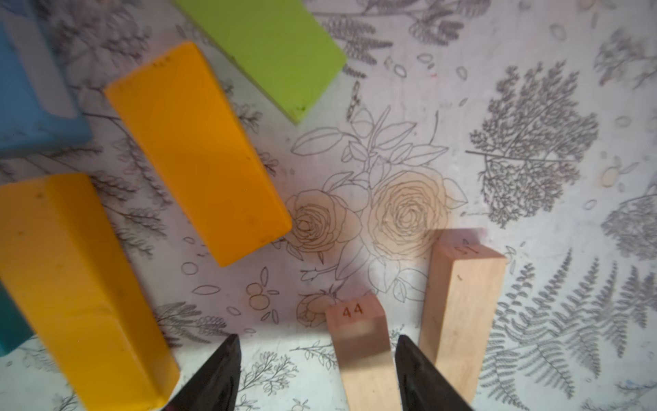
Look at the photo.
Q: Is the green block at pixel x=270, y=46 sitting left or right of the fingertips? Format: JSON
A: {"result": "left"}
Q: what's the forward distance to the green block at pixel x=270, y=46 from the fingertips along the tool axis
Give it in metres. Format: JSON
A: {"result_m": 0.02}
